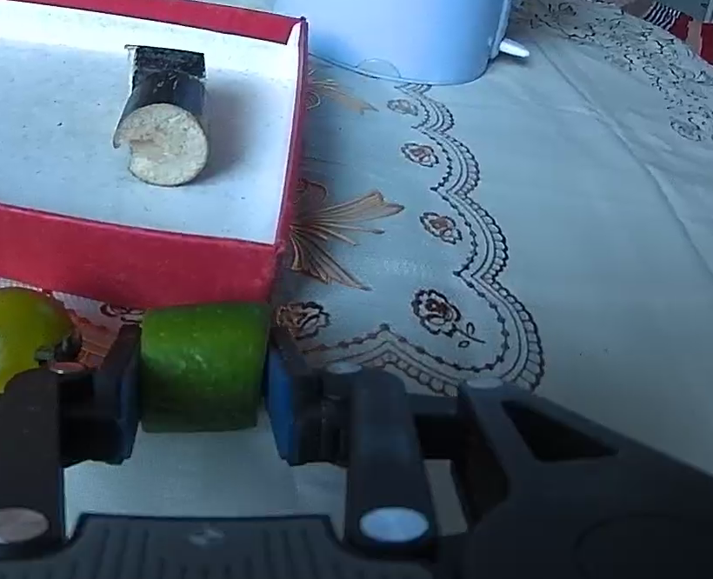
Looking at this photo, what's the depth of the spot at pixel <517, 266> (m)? Around 0.249 m
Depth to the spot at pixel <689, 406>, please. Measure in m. Around 0.210 m
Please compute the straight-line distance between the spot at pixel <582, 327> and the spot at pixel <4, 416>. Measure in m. Around 0.201 m
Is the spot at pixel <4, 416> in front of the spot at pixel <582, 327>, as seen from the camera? Yes
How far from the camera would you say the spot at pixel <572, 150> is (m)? Around 0.343 m
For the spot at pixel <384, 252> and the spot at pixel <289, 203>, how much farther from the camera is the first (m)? Around 0.040 m
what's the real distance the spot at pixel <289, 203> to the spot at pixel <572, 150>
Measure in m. Around 0.211 m
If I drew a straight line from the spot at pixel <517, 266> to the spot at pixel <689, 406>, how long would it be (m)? Around 0.088 m
